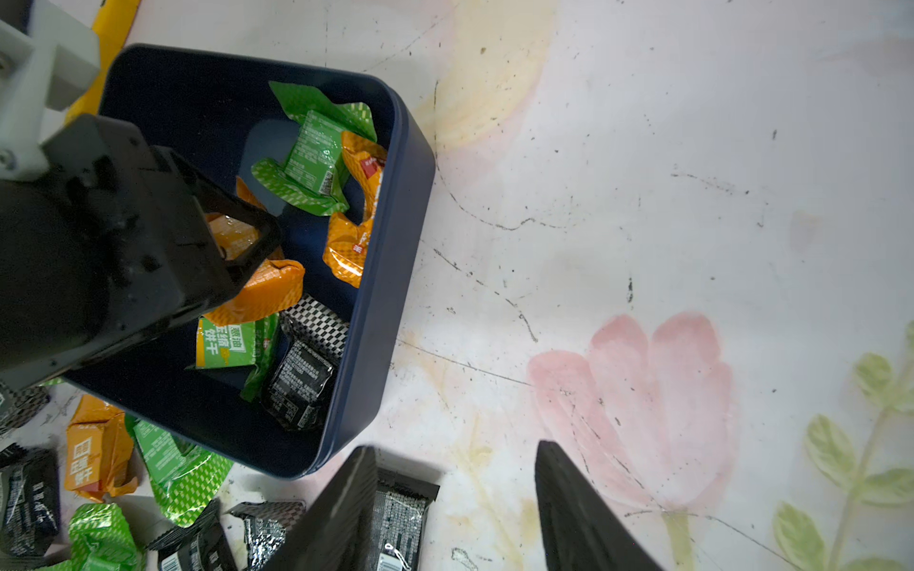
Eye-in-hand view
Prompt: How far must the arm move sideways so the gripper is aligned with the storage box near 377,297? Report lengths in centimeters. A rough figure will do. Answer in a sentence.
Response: For the fingers to line up with the storage box near 377,297, the hand should shift 4 centimeters left.

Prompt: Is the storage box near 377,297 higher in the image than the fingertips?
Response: Yes.

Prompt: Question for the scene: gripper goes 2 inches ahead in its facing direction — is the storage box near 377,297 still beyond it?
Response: Yes

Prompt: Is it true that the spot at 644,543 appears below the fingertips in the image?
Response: Yes.

